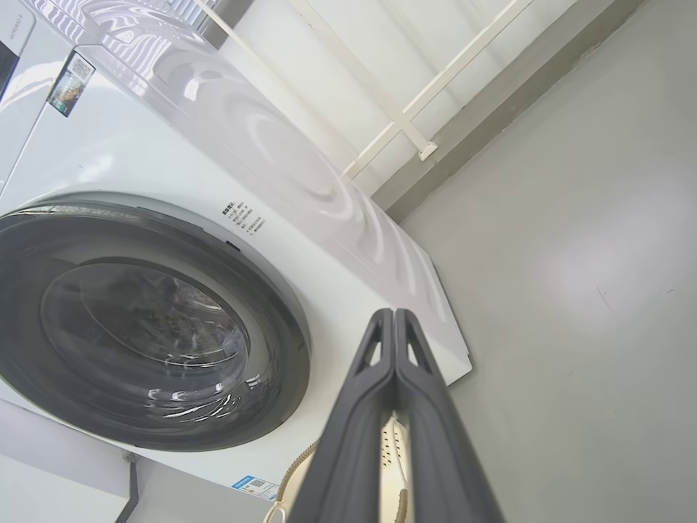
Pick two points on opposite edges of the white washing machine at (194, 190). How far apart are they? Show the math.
Physical size: about 78.2 cm
Endpoints: (194, 34), (194, 473)
Apparent size = 473 - 34 = 439 px
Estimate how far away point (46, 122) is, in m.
0.352
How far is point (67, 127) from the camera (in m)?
0.356
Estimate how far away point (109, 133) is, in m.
0.361
